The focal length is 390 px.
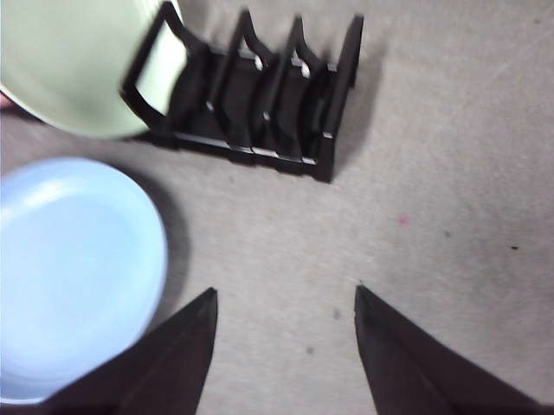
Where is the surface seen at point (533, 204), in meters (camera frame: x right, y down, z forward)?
(0.212, -0.002, 0.333)

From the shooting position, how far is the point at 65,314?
321mm

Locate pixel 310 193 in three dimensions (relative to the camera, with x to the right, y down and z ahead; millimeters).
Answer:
(24, -12, 354)

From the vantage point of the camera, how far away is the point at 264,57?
37.3cm

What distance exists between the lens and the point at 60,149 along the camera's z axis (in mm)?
393

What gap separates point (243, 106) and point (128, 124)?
4.10 inches

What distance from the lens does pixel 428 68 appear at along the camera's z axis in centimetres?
39.1

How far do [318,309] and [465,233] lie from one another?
0.138 metres

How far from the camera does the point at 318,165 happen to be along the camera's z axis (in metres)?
0.329

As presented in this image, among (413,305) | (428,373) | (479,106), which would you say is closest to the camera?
(428,373)

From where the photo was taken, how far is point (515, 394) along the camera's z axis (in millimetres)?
67

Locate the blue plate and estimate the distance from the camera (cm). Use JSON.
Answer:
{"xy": [74, 269], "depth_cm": 33.5}

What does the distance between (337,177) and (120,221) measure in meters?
0.197

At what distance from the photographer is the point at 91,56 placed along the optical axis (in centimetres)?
34.3

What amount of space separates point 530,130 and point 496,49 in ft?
0.311

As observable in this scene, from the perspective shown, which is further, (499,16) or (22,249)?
(499,16)

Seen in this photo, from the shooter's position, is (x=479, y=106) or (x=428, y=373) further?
(x=479, y=106)

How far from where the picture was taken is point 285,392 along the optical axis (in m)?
0.297
